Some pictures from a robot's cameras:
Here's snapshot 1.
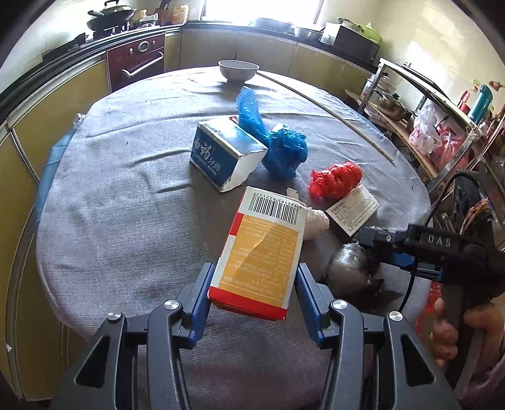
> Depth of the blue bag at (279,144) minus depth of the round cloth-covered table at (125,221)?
4.1 centimetres farther.
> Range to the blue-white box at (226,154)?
The blue-white box at (226,154) sits about 21.5 centimetres away.
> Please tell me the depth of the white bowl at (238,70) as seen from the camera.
Depth: 43.5 centimetres.
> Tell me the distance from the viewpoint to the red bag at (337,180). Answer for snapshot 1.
Maybe 24.5 centimetres.
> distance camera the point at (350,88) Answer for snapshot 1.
Roughly 132.7 centimetres.
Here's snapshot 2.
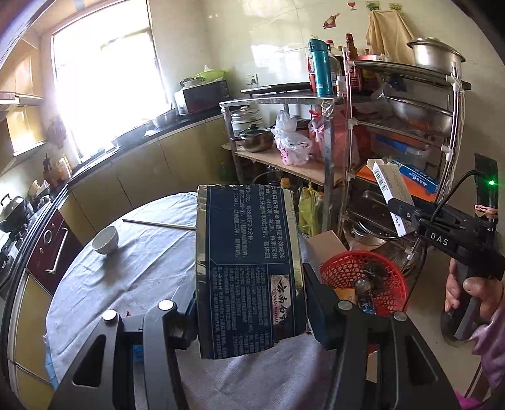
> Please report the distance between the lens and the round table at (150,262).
Somewhere near 46.8 centimetres.
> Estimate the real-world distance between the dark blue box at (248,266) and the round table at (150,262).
It comes to 48.3 centimetres.
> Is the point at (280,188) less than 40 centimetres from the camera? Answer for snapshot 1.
Yes
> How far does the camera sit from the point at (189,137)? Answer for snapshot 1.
29.7 centimetres from the camera.
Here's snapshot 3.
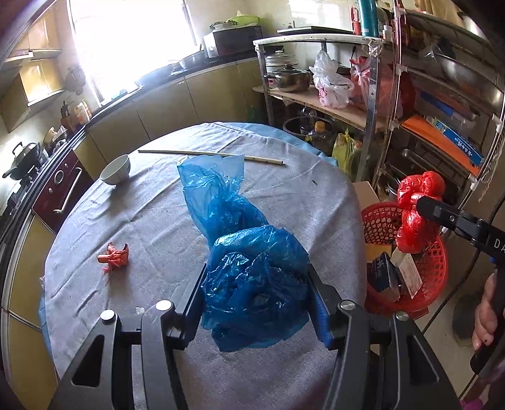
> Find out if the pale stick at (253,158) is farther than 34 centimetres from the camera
Yes
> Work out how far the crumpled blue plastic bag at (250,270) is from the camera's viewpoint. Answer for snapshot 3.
It's about 8.5 centimetres away.
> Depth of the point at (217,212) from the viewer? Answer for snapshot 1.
About 22.1 centimetres from the camera.
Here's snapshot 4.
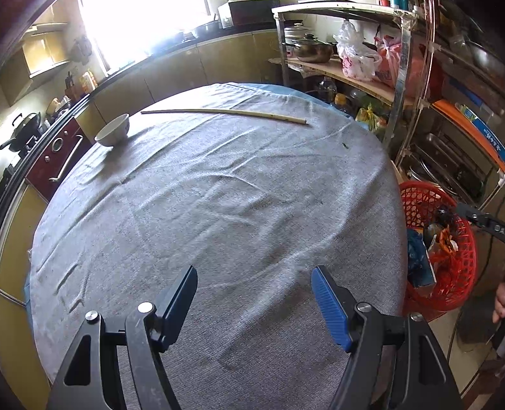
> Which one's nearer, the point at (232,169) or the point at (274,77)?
The point at (232,169) is nearer.
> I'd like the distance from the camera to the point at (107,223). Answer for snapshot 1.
Looks like 18.2 centimetres.
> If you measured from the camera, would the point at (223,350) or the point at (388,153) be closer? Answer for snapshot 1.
That's the point at (223,350).
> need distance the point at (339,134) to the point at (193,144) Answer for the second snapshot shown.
It's about 124.6 centimetres.
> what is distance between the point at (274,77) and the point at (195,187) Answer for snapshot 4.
Around 153.0 centimetres.
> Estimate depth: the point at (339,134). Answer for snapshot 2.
Looks like 62.0 centimetres.
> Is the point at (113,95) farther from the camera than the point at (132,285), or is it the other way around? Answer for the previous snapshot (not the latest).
The point at (113,95) is the more distant one.
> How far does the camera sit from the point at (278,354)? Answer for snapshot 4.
Maybe 13.4 centimetres.
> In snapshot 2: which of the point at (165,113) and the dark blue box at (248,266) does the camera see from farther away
The point at (165,113) is more distant.
